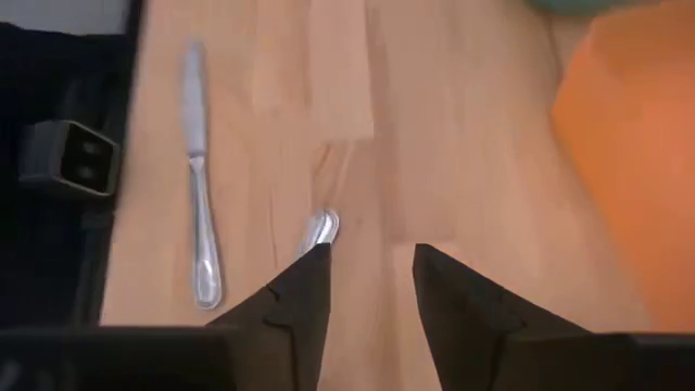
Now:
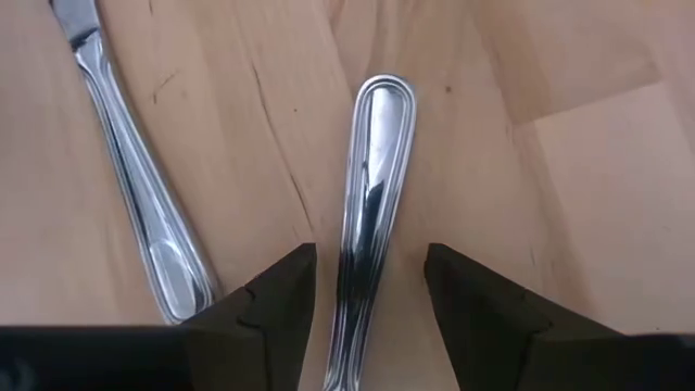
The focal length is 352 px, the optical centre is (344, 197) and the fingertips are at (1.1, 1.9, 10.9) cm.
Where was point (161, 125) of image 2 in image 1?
[219, 206]
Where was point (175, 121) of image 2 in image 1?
[226, 205]
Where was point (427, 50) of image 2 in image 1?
[353, 200]
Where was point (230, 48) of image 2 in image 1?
[262, 179]
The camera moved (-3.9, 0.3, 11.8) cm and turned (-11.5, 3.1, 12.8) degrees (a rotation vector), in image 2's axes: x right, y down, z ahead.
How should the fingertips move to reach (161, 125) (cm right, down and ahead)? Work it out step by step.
In image 1: (219, 206)
Lens distortion: small
With the camera's turn undone = (219, 206) rotated by (11.5, -3.1, -12.8) degrees = (194, 165)
Disparity in y = 165 - 125 = 40 px
Pixels from centre = 165 - 197 = -32 px
Depth = (focal length · move down - pixels from centre · move ahead) / disparity = (352 · 0.3 - (-32) · 11.8) / 40 = (105.6 - (-377.6)) / 40 = 483.2 / 40 = 12.1 cm
Right of the camera = (x - centre x) · depth / focal length = (161 - 344) · 12.1 / 352 = -6.3 cm
Down from the camera = (y - centre y) · depth / focal length = (125 - 197) · 12.1 / 352 = -2.5 cm
From the fingertips = (right, down, depth) - fingertips = (-6.3, -2.5, 12.1) - (1.1, 1.9, 10.9) = (-7.4, -4.4, 1.2) cm
If I closed now, would that point be between the fingertips? no
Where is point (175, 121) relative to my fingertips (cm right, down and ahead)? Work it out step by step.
In image 1: (226, 205)
Lens distortion: small
With the camera's turn undone = (226, 205) rotated by (11.5, -3.1, -12.8) degrees = (200, 163)
Disparity in y = 163 - 121 = 42 px
Pixels from centre = 163 - 197 = -34 px
Depth = (focal length · move down - pixels from centre · move ahead) / disparity = (352 · 0.3 - (-34) · 11.8) / 42 = (105.6 - (-401.2)) / 42 = 506.8 / 42 = 12.1 cm
Right of the camera = (x - centre x) · depth / focal length = (175 - 344) · 12.1 / 352 = -5.8 cm
Down from the camera = (y - centre y) · depth / focal length = (121 - 197) · 12.1 / 352 = -2.6 cm
From the fingertips = (right, down, depth) - fingertips = (-5.8, -2.6, 12.1) - (1.1, 1.9, 10.9) = (-6.9, -4.5, 1.2) cm
If I closed now, would that point be between the fingertips? no
